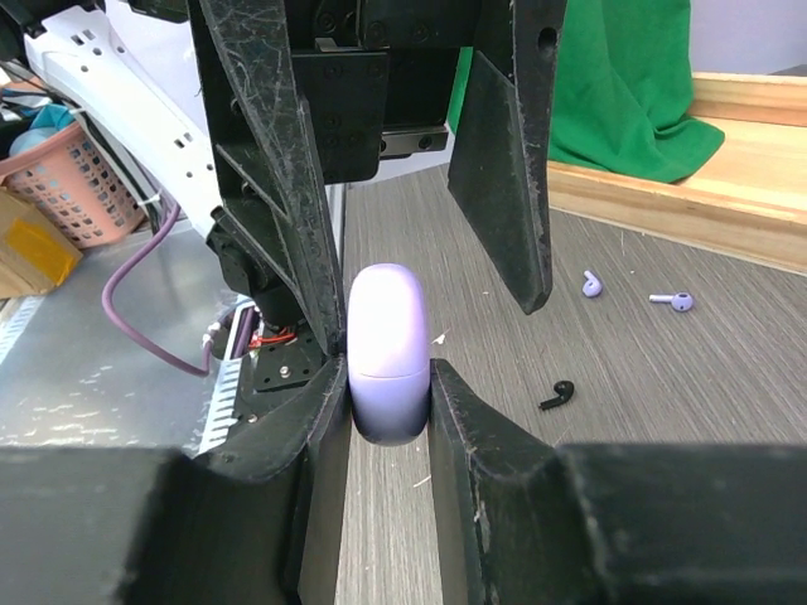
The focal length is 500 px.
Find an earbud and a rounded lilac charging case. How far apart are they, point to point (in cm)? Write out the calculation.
Earbud: pixel (682, 301), depth ~ 40.4 cm
Rounded lilac charging case: pixel (387, 327), depth ~ 11.9 cm
Difference in the image plane ~ 23.8 cm
Depth difference = 40.4 - 11.9 = 28.5 cm
Total distance = sqrt(difference in the image plane**2 + depth difference**2) = sqrt(23.8**2 + 28.5**2) = 37.1 cm
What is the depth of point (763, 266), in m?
0.419
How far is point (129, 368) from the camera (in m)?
0.552
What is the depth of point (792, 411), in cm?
33.1
